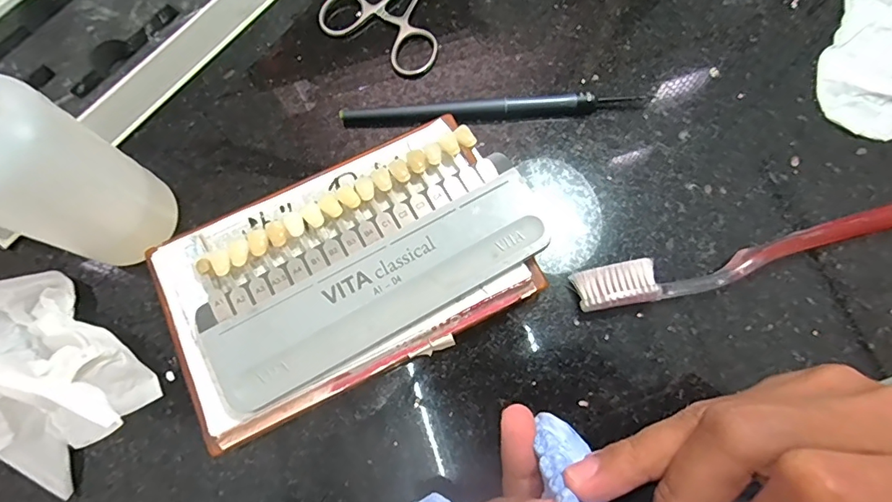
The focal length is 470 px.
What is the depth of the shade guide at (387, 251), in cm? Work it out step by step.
Edges: (196, 348), (531, 188)
Real span across the view ≈ 15.7 cm
Span in pixels = sqrt((531 - 196)^2 + (348 - 188)^2) = 371 px
Distance = focal length * real span / span in pixels = 470 * 15.7 / 371 = 19.9 cm
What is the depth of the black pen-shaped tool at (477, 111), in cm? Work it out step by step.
Edges: (340, 119), (651, 97)
Real span across the view ≈ 15.9 cm
Span in pixels = sqrt((651 - 340)^2 + (119 - 97)^2) = 312 px
Distance = focal length * real span / span in pixels = 470 * 15.9 / 312 = 24.0 cm
